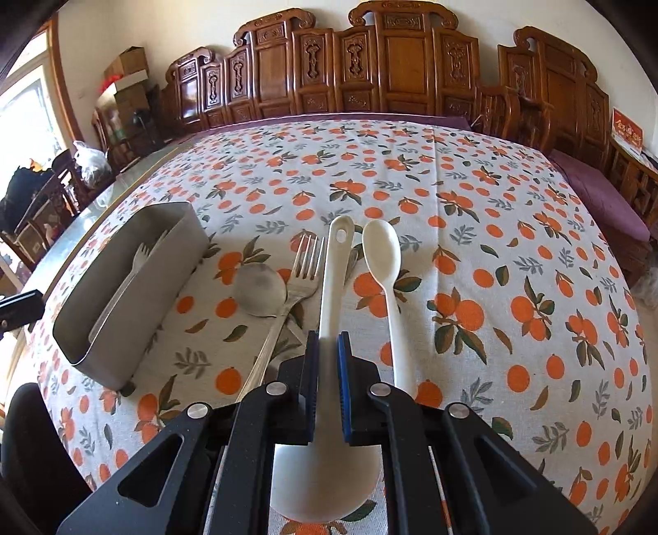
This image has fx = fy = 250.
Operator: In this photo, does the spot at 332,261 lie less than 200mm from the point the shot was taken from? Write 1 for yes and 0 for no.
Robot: 1
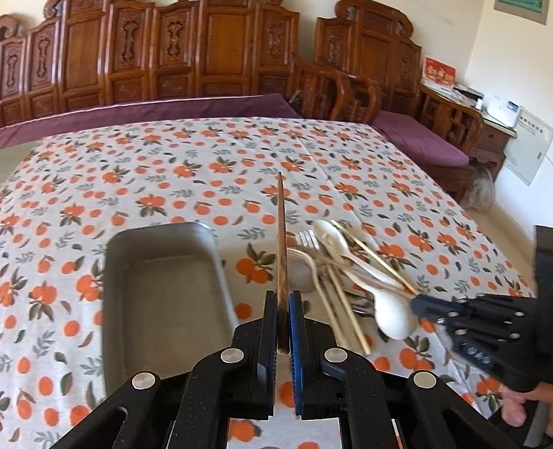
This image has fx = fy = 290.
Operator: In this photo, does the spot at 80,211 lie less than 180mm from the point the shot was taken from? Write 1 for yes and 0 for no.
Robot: 0
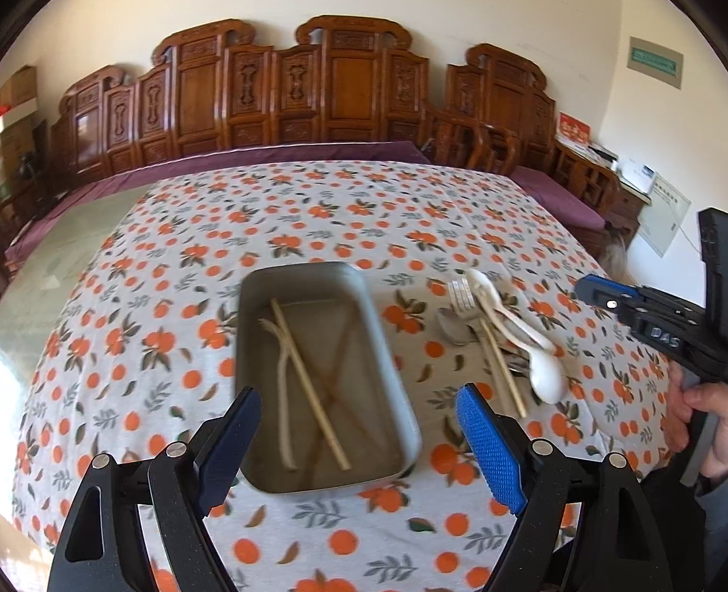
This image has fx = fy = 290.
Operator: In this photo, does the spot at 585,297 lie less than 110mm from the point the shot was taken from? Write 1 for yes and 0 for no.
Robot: 0
